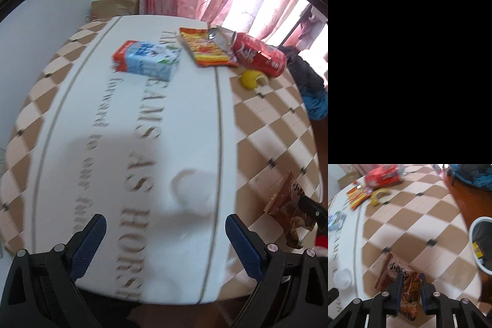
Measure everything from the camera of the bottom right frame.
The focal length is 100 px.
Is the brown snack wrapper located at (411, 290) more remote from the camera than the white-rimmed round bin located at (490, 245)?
No.

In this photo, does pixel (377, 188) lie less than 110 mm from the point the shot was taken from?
No.

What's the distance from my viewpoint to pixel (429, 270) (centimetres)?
Around 14.9 cm.

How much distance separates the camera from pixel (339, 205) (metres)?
I'd estimate 0.284 m.

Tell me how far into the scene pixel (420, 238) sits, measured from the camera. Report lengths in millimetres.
I'd say 167 mm.

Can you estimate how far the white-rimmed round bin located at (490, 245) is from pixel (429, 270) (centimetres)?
Around 49.6 cm.

